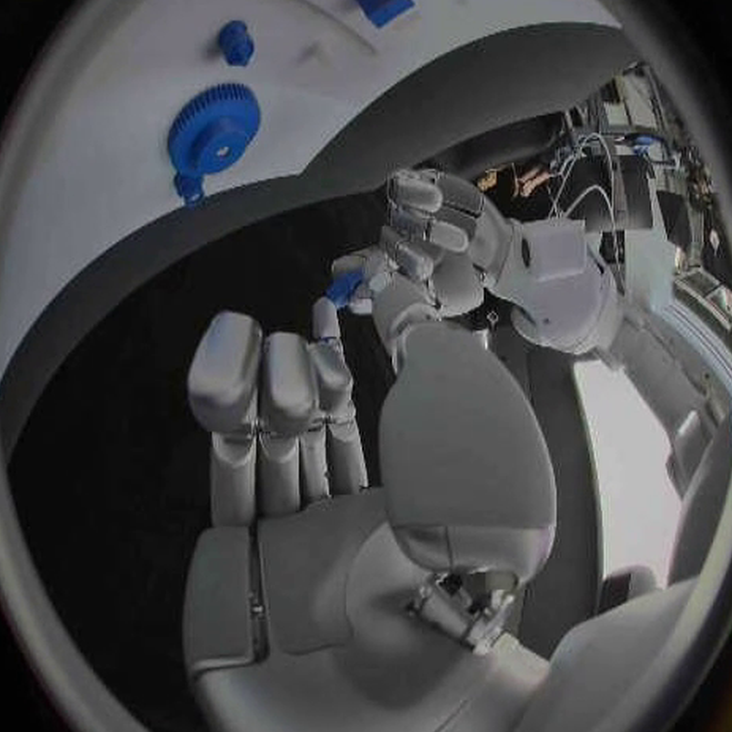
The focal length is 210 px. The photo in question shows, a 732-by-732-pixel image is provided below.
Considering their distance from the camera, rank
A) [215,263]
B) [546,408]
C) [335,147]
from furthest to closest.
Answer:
[546,408] > [215,263] > [335,147]

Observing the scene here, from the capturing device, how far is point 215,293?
1.587 ft

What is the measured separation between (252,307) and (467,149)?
1224mm

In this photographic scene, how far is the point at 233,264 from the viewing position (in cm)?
51.7

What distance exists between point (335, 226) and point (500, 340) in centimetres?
238.5

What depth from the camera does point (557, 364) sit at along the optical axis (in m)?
1.735

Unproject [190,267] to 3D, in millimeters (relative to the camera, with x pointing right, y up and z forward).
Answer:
(-450, 202, 416)

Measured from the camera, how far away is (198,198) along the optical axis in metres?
0.106

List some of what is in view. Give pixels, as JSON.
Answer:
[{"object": "blue gear", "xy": [212, 128]}]

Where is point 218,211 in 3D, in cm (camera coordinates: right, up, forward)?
(-16.6, 14.1, 18.3)

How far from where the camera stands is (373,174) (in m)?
0.398

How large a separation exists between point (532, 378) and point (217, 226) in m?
2.564

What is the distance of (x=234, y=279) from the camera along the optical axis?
1.723 ft

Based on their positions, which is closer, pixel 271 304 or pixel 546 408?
pixel 271 304

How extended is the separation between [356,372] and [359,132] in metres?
0.794

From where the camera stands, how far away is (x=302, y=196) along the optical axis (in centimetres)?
31.5

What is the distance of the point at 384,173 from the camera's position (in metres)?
0.422

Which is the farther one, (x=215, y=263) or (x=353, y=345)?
(x=353, y=345)
